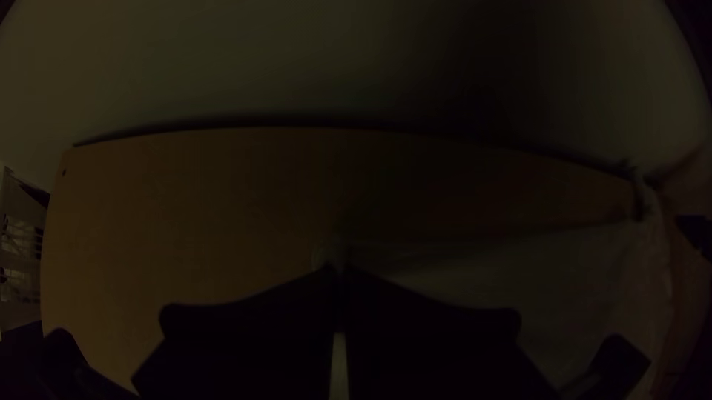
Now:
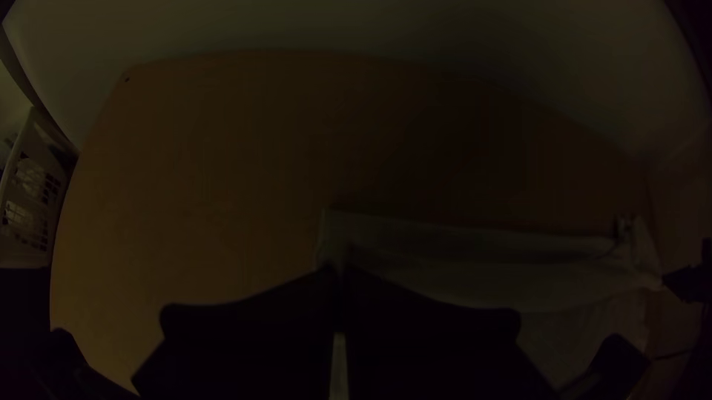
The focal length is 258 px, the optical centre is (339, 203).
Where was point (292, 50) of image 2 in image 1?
[265, 115]
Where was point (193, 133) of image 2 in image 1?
[139, 292]
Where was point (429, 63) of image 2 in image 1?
[489, 125]
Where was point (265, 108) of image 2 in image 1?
[225, 261]
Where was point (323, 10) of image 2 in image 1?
[307, 48]
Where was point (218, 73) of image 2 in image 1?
[156, 172]
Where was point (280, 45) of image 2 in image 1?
[244, 109]
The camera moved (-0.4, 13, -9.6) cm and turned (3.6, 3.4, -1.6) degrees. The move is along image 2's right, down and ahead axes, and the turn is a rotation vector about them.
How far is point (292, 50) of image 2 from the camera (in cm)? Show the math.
Same point in image 1: (265, 115)
Lens distortion: too large to triangulate
Estimated depth ~ 26.3 cm
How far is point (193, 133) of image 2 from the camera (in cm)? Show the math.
Same point in image 1: (139, 292)
Lens distortion: too large to triangulate
Estimated depth ~ 20.9 cm
